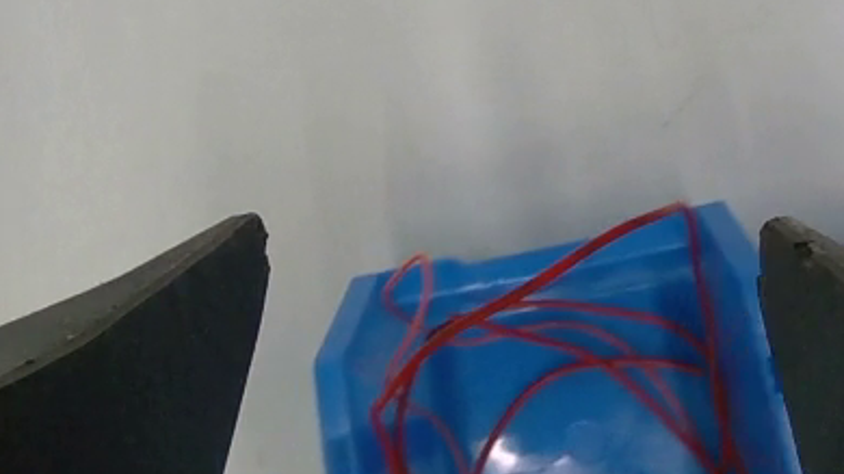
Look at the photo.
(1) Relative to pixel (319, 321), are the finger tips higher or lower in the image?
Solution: higher
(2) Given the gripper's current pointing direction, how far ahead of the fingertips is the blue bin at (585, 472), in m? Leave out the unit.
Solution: 0.036
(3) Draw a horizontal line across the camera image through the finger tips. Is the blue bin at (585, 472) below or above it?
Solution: below
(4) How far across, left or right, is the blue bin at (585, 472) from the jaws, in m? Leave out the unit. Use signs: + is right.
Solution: 0.030
